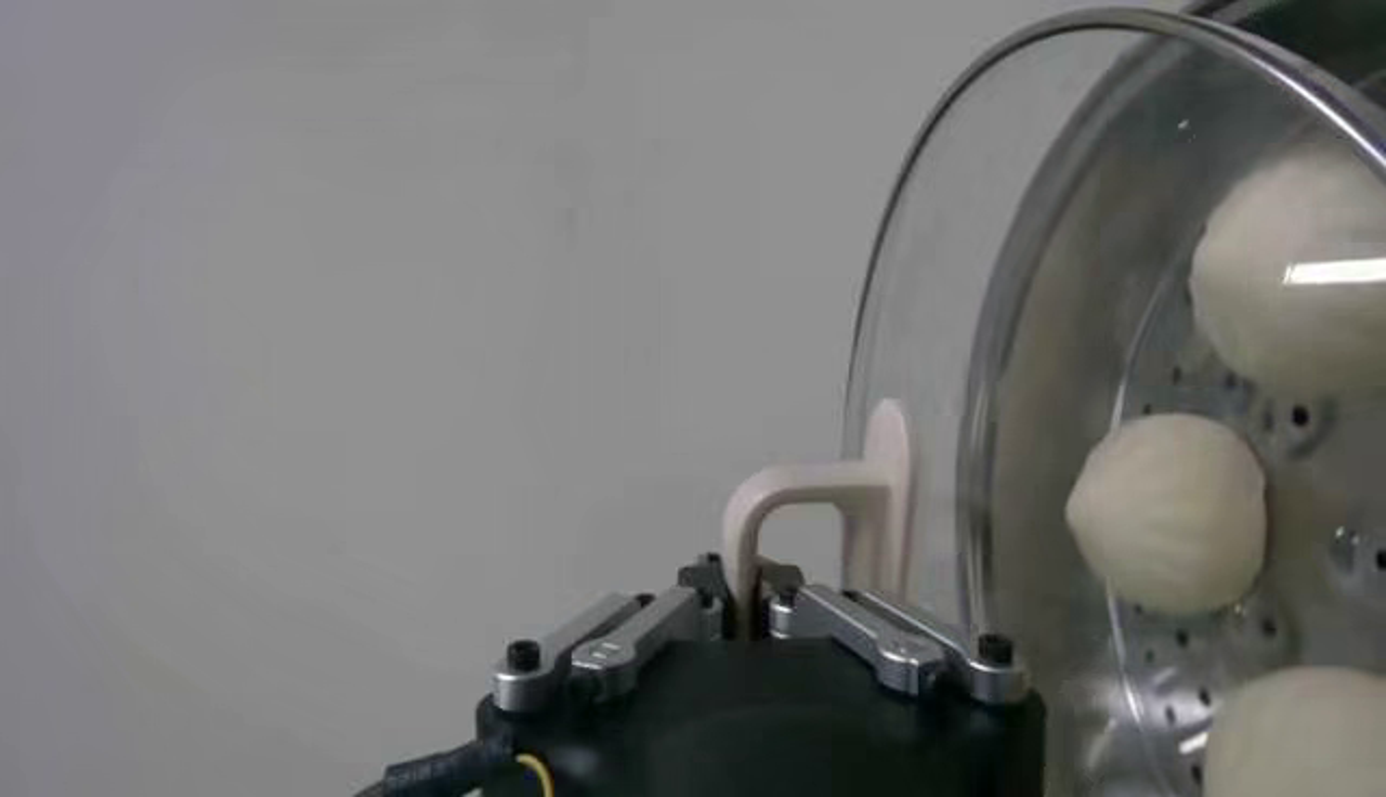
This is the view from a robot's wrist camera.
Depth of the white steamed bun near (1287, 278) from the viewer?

7.7 inches

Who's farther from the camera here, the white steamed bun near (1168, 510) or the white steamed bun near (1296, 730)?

the white steamed bun near (1168, 510)

